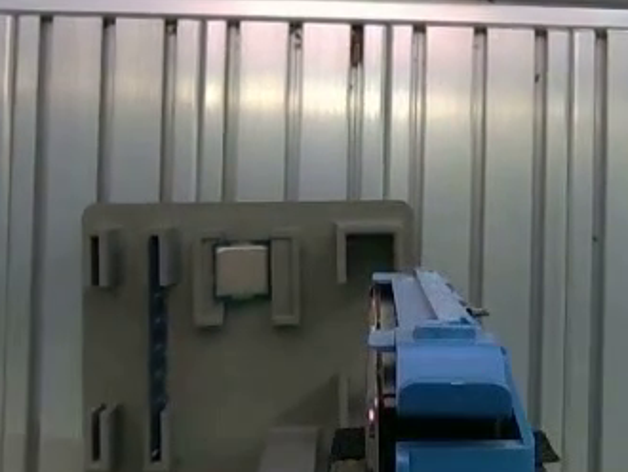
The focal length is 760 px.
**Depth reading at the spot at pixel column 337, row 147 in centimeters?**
48.5 centimetres.

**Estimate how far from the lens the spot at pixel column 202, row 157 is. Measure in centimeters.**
49.0 centimetres.

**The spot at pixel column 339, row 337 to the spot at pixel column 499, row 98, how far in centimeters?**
18.5 centimetres.

